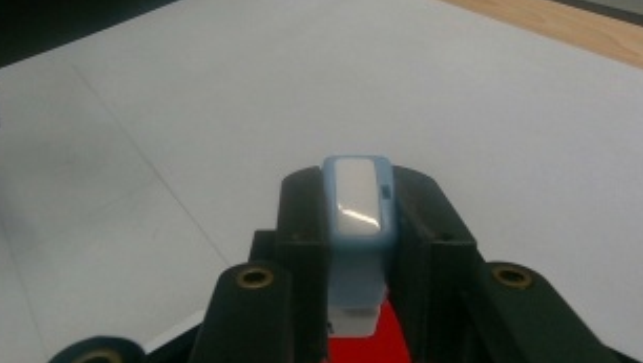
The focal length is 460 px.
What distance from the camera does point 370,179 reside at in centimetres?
9.5

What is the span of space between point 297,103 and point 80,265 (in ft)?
0.569

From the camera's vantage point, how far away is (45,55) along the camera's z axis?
1.383 ft

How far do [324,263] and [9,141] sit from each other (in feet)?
1.142

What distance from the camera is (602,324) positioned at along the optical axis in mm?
194

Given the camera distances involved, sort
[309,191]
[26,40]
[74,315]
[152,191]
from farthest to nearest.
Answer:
1. [26,40]
2. [152,191]
3. [74,315]
4. [309,191]

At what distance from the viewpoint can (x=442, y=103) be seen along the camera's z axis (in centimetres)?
31.0

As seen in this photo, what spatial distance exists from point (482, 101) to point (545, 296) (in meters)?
0.263

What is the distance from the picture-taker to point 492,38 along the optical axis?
0.361 metres

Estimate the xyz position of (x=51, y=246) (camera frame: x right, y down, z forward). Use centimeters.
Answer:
(-15.4, 3.7, 25.7)

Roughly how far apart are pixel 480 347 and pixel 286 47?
352mm

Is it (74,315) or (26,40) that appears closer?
(74,315)

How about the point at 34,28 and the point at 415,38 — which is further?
the point at 34,28

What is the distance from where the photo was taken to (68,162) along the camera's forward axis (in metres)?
0.308

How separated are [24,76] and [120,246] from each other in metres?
0.247

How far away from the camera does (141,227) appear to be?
0.260 metres

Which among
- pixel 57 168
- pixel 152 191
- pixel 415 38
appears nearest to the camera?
pixel 152 191

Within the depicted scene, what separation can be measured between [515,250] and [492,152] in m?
0.072

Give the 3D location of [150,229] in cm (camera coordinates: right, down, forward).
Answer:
(-9.7, 2.7, 25.8)

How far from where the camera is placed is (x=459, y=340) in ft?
0.255

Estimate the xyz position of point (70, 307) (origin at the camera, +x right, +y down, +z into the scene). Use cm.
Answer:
(-12.6, 6.4, 22.7)

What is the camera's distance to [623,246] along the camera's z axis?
219mm

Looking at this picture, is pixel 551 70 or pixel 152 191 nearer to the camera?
pixel 152 191
